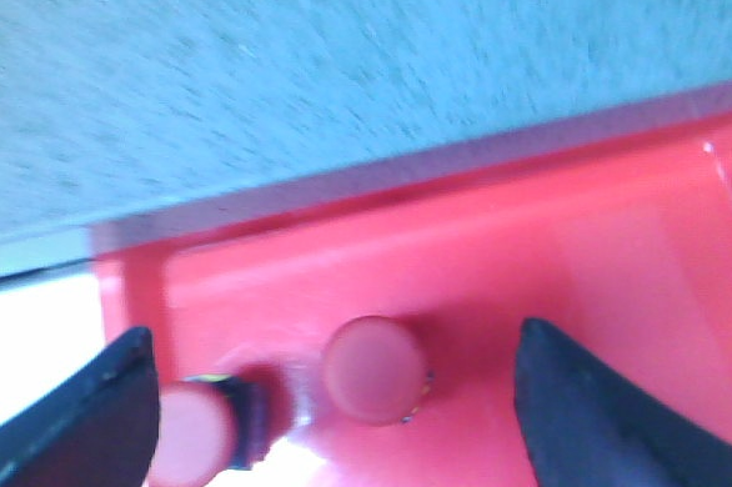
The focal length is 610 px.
Estimate the straight-line distance from the gripper tips to the red tray located at (588, 256). In cm, please. Number only.
21.8

